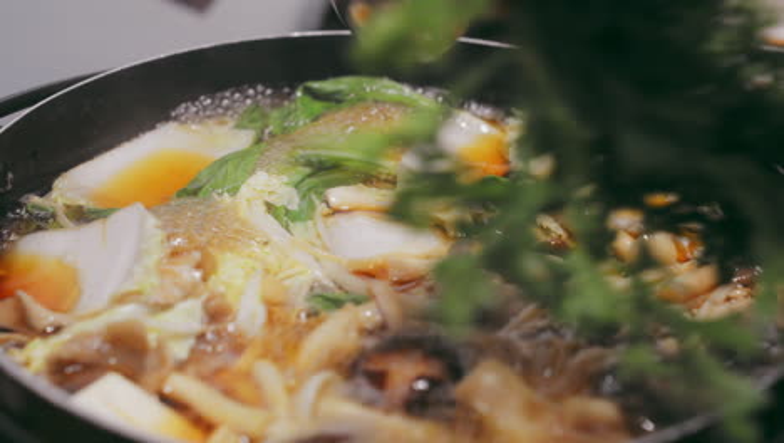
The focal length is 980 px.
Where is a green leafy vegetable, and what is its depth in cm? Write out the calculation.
Location: (297, 119)
Edge pixels: (180, 190), (434, 99)
Size in pixels = √((434 - 180)² + (190 - 99)²) = 270 px
Actual size ≈ 9.0 cm
Depth = focal length × actual size / size in pixels = 980 × 9.0 / 270 = 32.7 cm
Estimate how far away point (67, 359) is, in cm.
23.3
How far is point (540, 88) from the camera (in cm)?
18.5
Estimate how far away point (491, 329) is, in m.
0.235
